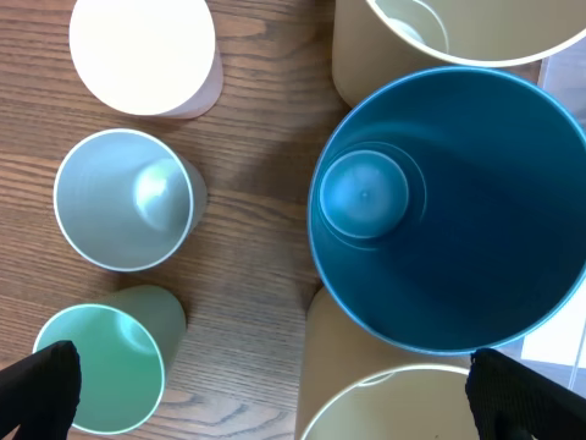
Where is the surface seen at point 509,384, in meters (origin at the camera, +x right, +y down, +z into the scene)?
(0.044, 0.033, 0.081)

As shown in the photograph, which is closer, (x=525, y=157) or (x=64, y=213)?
(x=525, y=157)

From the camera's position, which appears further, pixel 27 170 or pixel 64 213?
pixel 27 170

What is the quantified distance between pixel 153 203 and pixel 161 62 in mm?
118

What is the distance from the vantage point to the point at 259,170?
0.947 feet

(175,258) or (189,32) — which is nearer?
(189,32)

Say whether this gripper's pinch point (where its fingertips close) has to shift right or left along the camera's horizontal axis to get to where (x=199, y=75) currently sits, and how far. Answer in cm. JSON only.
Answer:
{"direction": "left", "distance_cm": 4.3}

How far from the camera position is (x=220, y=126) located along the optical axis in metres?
0.286

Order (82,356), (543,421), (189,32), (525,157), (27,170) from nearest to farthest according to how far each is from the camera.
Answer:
1. (543,421)
2. (525,157)
3. (189,32)
4. (82,356)
5. (27,170)

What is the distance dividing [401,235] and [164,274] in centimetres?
17.6

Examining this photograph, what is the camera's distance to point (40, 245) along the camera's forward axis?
0.973 ft

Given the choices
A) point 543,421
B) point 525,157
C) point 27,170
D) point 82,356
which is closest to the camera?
point 543,421

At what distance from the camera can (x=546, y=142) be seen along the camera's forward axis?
134 mm

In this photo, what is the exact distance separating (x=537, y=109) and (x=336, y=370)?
111mm

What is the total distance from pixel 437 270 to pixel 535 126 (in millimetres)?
86

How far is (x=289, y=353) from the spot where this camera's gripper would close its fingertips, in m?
0.217

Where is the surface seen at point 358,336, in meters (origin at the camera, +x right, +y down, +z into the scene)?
(0.026, 0.047, 0.162)

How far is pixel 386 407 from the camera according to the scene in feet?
0.812

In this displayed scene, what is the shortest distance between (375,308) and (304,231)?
14.6 centimetres

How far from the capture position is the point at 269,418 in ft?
1.006

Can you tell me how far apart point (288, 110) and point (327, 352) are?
17.8 centimetres

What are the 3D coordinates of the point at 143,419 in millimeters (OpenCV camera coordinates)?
(-84, 112, 216)

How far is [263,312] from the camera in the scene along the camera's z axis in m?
0.299

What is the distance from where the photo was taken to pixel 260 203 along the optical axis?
291 millimetres

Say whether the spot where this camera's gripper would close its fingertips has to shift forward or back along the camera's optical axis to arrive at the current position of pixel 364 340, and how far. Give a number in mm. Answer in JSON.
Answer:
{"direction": "forward", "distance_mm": 61}

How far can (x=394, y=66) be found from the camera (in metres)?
0.148

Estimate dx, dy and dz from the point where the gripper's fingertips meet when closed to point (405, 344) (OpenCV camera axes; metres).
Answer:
(0.041, 0.006, 0.032)
